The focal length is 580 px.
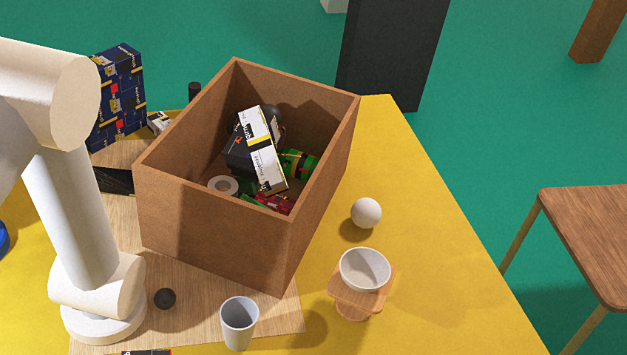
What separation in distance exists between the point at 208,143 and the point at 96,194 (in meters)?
0.501

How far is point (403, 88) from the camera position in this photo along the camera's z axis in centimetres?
263.1

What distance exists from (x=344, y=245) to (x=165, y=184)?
16.11 inches

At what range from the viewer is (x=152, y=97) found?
8.546 feet

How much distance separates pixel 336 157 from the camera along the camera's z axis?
3.814 ft

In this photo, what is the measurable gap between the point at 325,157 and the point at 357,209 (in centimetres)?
19.3

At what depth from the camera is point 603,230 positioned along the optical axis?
5.464 ft

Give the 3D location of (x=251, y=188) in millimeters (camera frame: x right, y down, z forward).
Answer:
(-124, 21, 1153)

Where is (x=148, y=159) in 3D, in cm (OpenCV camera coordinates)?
(-29.3, -3.2, 102.6)

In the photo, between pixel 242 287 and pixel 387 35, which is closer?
pixel 242 287

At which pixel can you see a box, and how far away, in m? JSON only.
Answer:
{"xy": [262, 151], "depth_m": 1.085}

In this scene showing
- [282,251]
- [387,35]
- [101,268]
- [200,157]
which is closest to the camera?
[101,268]

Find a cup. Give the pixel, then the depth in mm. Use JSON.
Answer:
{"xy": [238, 318], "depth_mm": 1018}

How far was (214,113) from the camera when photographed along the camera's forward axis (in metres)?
1.247

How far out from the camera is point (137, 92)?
4.359ft

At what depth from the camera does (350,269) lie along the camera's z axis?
104.8cm

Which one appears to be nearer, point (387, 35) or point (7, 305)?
point (7, 305)

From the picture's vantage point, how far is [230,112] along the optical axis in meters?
1.340

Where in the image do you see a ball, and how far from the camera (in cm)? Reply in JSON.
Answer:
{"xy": [165, 299], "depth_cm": 102.3}

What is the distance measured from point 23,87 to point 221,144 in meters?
0.764
